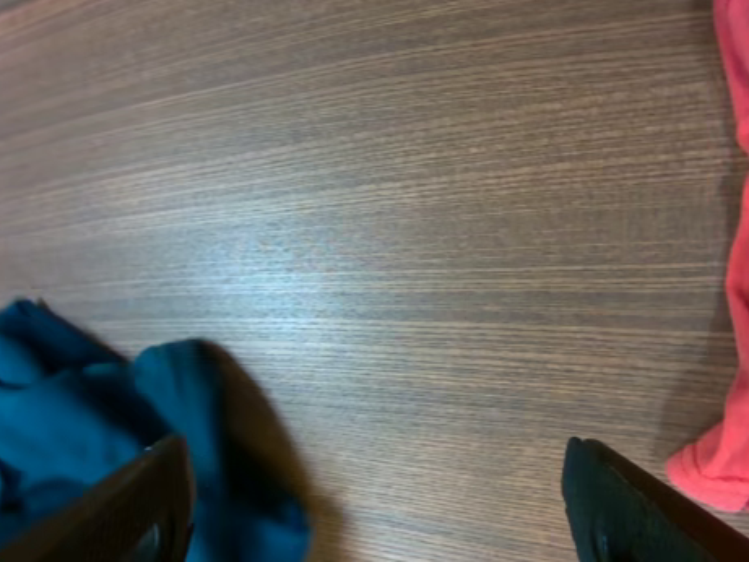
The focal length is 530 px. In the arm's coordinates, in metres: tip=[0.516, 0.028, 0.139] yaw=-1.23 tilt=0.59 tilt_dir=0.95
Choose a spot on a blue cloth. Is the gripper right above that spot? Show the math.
Blue cloth: at (60, 410)
Going straight down, the gripper lands at: (512, 362)
Gap right in the picture ≈ -0.249 m
Gap up in the picture ≈ -0.037 m
Picture right, in the arm's axes = (cos(yaw), sin(yaw)) = (cos(-1.23), sin(-1.23)) = (0.334, -0.942)
Picture up, in the arm's axes = (-sin(yaw), cos(yaw)) = (0.942, 0.334)
Move = gap right × picture right + gap up × picture up = -0.249 × (0.334, -0.942) + (-0.037) × (0.942, 0.334) = (-0.118, 0.222) m
New position = tip + move = (0.516, 0.028) + (-0.118, 0.222) = (0.398, 0.250) m
Length of the move = √((-0.118)² + 0.222²) = 0.251 m
Lined up (within 0.02 m)? 0.251 ≥ 0.02, so no
